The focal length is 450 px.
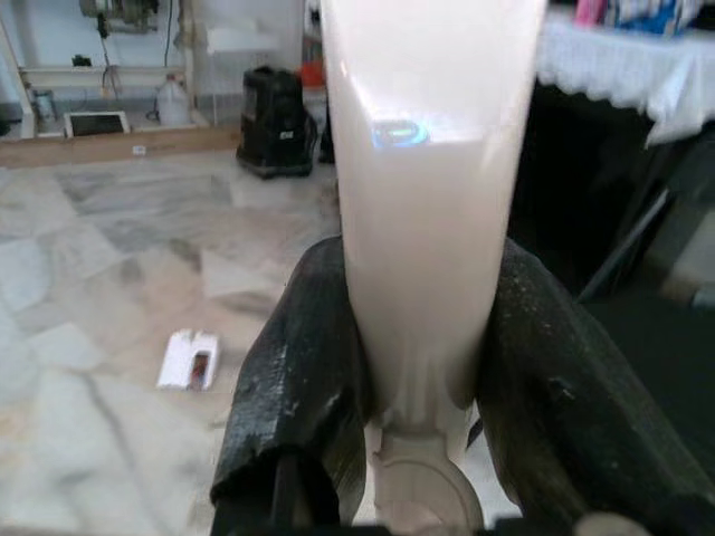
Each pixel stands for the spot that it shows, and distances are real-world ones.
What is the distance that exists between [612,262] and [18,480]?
3.741ft

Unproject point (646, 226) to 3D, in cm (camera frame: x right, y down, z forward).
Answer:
(50.1, -6.2, 78.8)

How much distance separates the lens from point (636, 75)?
2.971ft

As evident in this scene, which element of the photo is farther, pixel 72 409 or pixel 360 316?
pixel 72 409

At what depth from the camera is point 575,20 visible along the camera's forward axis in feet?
3.444

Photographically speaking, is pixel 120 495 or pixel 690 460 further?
pixel 120 495

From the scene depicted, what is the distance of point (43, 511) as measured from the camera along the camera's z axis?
0.793m

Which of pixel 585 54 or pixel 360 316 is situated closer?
pixel 360 316

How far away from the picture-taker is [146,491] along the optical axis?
82.1cm

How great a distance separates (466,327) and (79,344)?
120.8 centimetres

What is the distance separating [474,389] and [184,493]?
91.6 centimetres

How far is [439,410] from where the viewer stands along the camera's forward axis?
0.233 feet

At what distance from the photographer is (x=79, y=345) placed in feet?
3.451

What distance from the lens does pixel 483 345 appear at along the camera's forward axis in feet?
0.223

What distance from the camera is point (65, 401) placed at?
0.935m

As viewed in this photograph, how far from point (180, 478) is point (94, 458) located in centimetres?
17.3

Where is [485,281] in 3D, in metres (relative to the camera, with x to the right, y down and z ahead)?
(0.017, 0.003, 0.061)

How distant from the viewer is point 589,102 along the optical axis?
3.368ft

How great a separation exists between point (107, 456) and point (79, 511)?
96mm

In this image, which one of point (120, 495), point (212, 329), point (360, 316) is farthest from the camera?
point (212, 329)

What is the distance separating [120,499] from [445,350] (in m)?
0.959

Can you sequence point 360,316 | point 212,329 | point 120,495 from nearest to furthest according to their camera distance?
point 360,316 → point 120,495 → point 212,329

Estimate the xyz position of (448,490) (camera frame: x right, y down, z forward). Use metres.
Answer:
(0.014, 0.035, 0.069)
